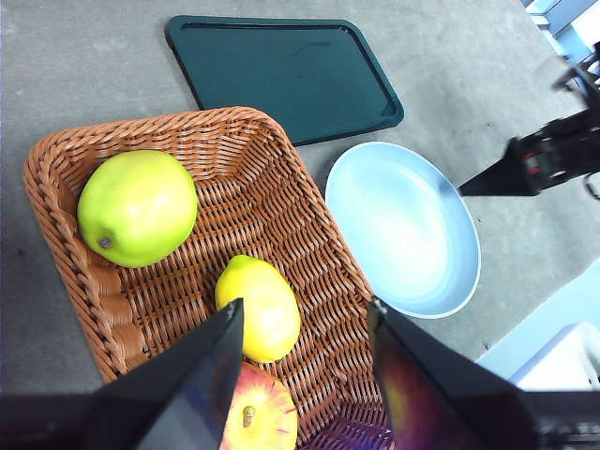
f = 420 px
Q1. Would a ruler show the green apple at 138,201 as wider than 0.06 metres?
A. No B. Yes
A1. B

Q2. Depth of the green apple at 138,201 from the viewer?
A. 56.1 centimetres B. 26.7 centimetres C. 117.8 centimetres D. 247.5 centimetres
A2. B

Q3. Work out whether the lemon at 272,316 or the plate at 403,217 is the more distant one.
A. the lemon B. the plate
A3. B

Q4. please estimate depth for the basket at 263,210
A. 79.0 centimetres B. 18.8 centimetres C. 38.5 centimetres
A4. C

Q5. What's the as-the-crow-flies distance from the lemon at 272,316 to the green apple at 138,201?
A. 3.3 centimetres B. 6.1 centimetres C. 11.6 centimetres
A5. C

